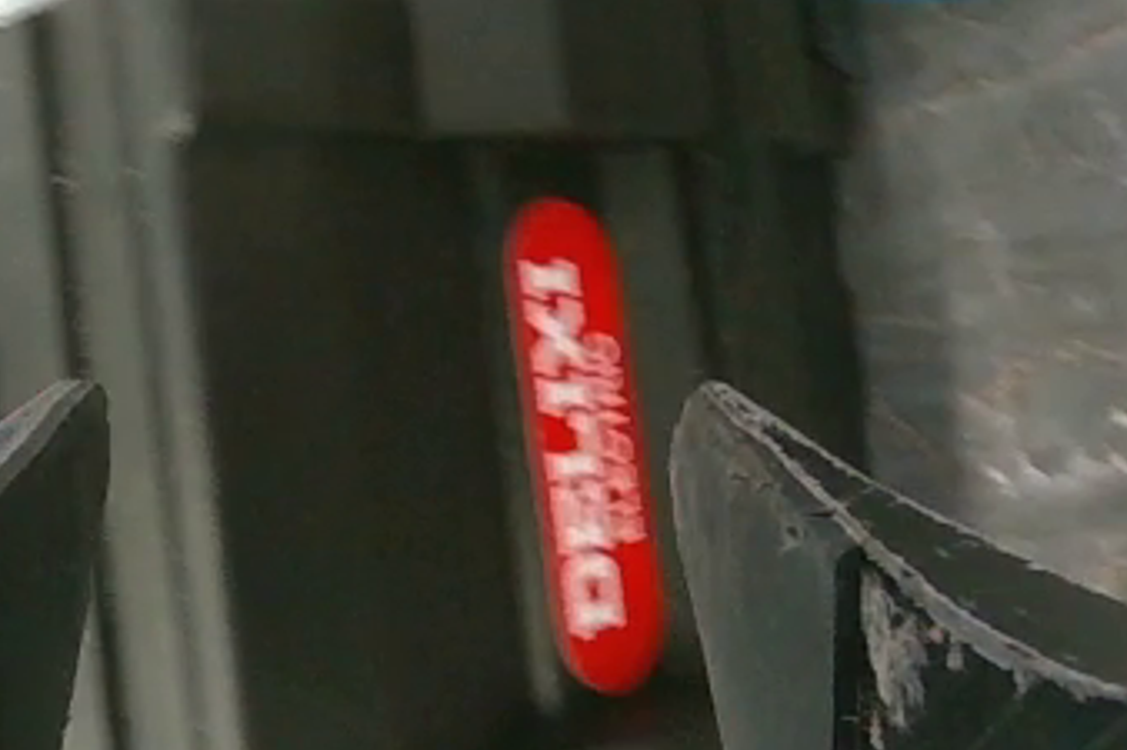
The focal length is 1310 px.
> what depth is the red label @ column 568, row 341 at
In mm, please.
~212 mm
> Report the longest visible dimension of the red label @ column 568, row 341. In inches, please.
~3.1 in
